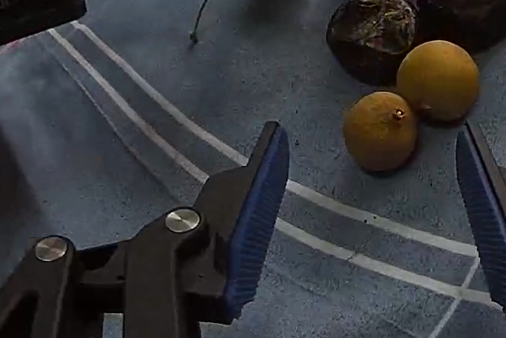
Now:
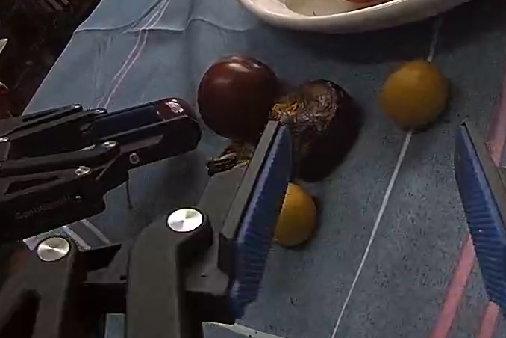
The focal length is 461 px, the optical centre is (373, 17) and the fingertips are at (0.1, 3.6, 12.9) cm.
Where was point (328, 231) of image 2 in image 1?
[486, 109]
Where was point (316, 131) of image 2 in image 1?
out of view
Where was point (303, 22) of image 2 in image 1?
out of view
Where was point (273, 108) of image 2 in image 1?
out of view
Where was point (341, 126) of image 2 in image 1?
out of view
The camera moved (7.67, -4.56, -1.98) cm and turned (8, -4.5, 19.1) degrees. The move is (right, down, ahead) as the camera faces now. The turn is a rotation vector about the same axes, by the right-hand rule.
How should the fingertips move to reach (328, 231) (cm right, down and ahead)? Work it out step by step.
Same point in image 1: (486, 109)
Lens distortion: large, but it mostly cancels out here
Corrected for the turn = (486, 109) rotated by (-8, 4.5, -19.1) degrees = (566, 129)
Shift in x = 566 - 328 = 238 px
Pixels from centre = 566 - 373 = 193 px
Depth = (focal length * move right - pixels from centre * move ahead) / shift = (461 * 7.67 - 193 * (-1.98)) / 238 = (3535.87 - (-382.14)) / 238 = 3918.01 / 238 = 16.5 cm
Right of the camera: about -1.8 cm
Down from the camera: about 8.3 cm
From the fingertips = (right, down, depth) - fingertips = (-1.8, 8.3, 16.5) - (0.1, 3.6, 12.9) = (-1.9, 4.7, 3.6) cm
Between the fingers? no
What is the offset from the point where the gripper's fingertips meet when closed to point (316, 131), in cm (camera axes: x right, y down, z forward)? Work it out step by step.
Same point in image 1: out of view, so can't triangulate
Depth by eye: about 17.4 cm
Right of the camera = (x - centre x) * depth / focal length = (316 - 373) * 17.4 / 461 = -2.2 cm
Down from the camera = (y - centre y) * depth / focal length = (131 - 17) * 17.4 / 461 = 4.3 cm
From the fingertips = (right, down, depth) - fingertips = (-2.2, 4.3, 17.4) - (0.1, 3.6, 12.9) = (-2.3, 0.7, 4.5) cm
Between the fingers? no
